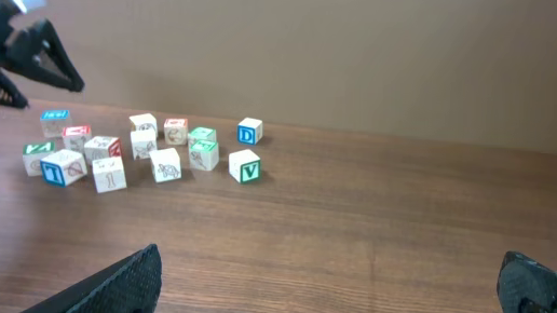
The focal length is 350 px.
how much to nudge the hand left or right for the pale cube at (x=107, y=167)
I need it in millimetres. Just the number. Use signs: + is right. -256
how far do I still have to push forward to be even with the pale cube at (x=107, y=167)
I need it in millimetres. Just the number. 273
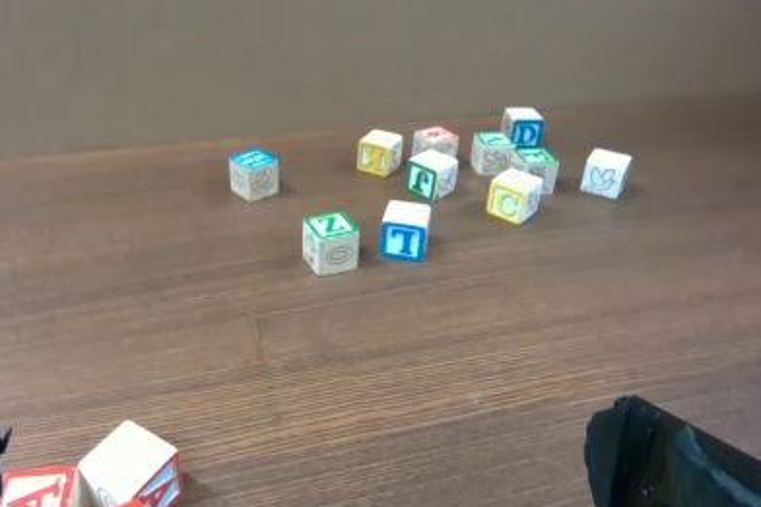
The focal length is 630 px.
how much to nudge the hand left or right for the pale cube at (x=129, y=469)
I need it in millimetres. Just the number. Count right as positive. -71
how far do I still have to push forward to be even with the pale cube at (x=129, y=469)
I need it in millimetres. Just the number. 112
